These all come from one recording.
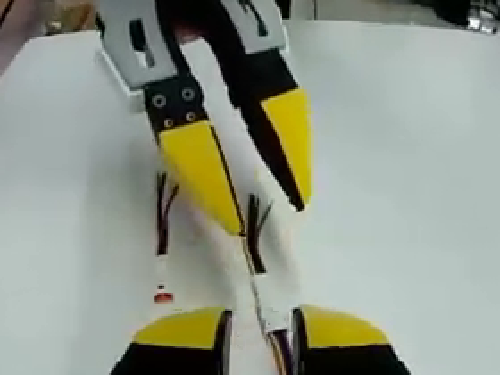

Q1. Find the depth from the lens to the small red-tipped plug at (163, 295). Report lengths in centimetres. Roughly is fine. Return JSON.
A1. {"result_cm": 18}

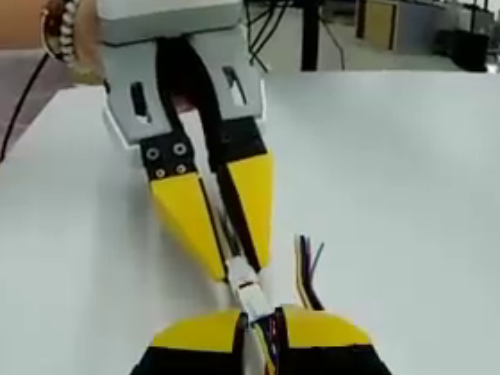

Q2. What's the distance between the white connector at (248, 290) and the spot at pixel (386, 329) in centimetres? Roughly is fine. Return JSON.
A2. {"result_cm": 8}

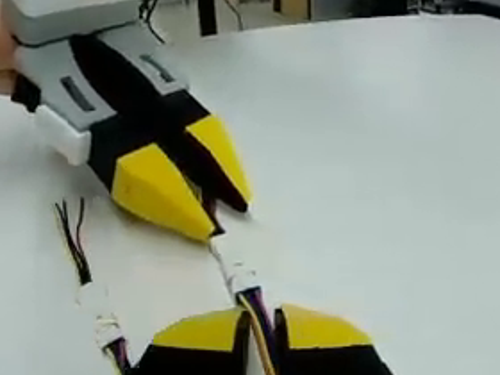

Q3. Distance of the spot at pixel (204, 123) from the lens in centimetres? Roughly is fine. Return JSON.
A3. {"result_cm": 19}

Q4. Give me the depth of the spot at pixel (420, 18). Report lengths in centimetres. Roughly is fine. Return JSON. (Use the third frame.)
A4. {"result_cm": 68}

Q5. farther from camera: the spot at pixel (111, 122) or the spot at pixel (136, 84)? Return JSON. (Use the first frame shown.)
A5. {"result": "spot at pixel (111, 122)"}

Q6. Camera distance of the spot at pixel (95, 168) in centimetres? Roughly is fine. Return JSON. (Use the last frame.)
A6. {"result_cm": 16}

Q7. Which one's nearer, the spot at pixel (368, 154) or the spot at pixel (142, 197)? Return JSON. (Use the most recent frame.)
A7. {"result": "spot at pixel (142, 197)"}

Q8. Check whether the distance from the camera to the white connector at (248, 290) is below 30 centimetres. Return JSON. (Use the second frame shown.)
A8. {"result": true}

